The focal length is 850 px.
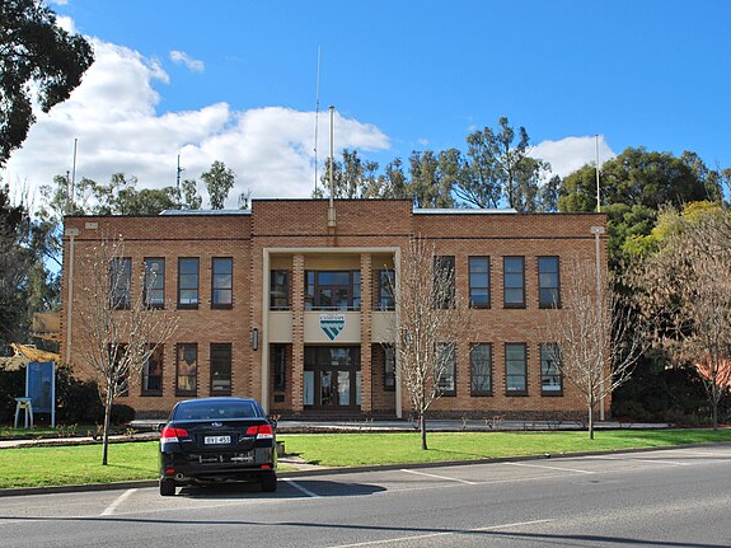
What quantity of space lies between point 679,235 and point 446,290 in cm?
1480

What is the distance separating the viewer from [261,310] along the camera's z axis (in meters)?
32.8

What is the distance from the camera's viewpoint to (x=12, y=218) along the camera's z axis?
39172 mm

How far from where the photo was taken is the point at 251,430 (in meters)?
12.7

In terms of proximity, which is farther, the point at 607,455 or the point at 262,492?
the point at 607,455

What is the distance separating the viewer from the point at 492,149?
206 ft

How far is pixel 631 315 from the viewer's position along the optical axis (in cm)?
3554

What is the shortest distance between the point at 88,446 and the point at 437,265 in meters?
12.1

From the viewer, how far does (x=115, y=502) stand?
492 inches

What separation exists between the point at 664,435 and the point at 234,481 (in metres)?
15.4

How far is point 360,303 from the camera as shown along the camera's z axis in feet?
111

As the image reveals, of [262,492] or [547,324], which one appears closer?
[262,492]

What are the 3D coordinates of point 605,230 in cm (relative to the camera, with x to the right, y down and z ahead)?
(953, -172, 3375)

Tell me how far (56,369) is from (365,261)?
12040 millimetres

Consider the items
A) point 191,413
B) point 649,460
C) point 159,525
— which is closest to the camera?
point 159,525

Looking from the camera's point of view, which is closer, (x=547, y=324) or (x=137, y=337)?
(x=137, y=337)

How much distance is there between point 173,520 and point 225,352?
2315cm

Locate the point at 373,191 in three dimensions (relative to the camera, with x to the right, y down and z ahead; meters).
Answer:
(0.56, -6.06, 62.22)

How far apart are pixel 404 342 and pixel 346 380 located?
11575 mm

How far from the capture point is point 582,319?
2503cm

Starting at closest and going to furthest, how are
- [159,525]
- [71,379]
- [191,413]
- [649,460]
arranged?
[159,525] < [191,413] < [649,460] < [71,379]

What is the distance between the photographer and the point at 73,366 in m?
31.6

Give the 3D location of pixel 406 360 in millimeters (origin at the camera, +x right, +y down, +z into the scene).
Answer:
(1053, 2238, 21992)
